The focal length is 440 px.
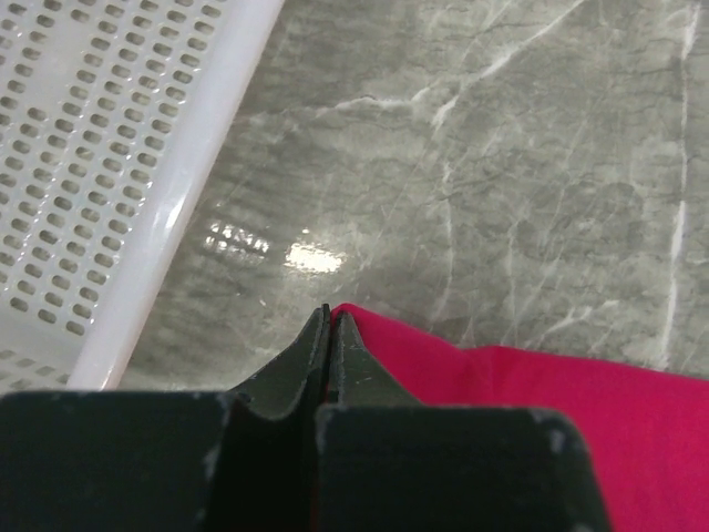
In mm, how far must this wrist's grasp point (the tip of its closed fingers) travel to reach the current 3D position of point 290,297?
85

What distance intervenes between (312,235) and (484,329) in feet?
0.342

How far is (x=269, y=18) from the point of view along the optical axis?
22.6 cm

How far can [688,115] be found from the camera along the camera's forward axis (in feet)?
0.774

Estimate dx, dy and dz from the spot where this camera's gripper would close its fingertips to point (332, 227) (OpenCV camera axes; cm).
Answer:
(-0.5, -4.0, 8.2)

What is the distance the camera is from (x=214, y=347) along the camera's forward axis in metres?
0.229

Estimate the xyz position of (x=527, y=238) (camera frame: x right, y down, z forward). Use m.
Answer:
(0.094, -0.016, 0.233)

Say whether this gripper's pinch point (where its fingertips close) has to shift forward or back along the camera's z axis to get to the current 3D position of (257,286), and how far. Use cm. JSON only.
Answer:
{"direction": "forward", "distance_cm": 8.1}

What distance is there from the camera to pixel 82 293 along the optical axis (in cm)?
22.4

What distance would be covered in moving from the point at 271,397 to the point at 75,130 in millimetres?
221

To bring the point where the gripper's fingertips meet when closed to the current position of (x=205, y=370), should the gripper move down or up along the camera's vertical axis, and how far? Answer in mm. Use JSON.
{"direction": "down", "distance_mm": 36}

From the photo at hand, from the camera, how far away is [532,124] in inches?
9.24

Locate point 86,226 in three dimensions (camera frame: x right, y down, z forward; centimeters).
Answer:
(-13.9, -2.2, 22.4)

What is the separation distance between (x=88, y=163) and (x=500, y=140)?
0.219 m

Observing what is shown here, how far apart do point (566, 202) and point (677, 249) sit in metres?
0.066

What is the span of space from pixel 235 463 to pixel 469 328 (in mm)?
205

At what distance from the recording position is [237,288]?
230mm

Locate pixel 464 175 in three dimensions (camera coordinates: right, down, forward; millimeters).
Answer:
(60, -50, 233)

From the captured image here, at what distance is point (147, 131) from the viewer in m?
0.226

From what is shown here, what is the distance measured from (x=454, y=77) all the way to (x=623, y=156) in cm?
10.2

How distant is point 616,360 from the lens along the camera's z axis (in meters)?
0.231

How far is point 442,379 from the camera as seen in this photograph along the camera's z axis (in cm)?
21.9
